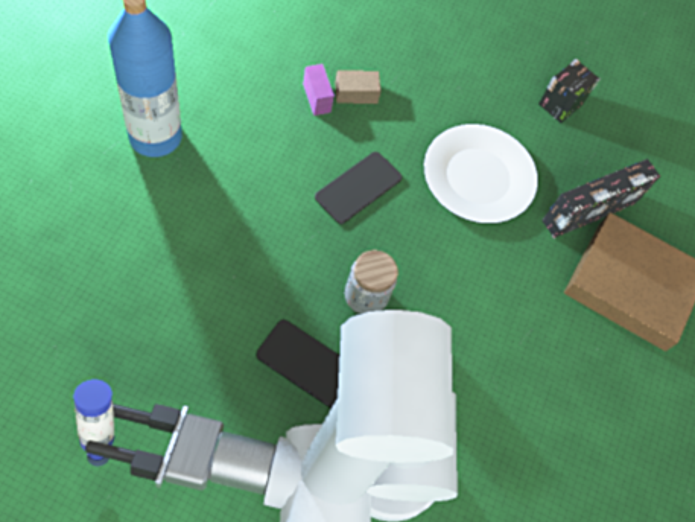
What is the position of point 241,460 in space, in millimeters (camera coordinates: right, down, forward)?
(-128, 240, 957)

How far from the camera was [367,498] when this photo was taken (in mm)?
958

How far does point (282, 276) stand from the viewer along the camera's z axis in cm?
121.1

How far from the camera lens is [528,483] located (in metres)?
1.125

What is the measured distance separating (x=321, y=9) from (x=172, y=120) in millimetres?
402

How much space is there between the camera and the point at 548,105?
1.397 meters

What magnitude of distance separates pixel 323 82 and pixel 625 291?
579 millimetres

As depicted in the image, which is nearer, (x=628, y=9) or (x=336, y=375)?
(x=336, y=375)

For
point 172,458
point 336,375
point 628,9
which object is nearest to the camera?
point 172,458

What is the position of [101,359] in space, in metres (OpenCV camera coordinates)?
(-0.351, 0.141, 1.119)

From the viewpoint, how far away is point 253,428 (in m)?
1.107

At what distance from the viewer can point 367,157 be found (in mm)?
1313

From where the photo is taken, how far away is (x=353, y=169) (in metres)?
1.299

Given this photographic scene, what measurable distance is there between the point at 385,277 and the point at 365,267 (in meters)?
0.032

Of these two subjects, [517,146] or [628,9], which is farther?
[628,9]

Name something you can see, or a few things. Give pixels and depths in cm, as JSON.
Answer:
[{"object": "phone", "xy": [358, 187], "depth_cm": 128.6}, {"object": "bottle", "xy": [95, 416], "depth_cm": 93.3}, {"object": "box", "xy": [637, 282], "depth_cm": 124.0}]

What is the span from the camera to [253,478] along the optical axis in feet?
3.137

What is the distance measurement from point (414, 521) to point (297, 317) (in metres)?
0.329
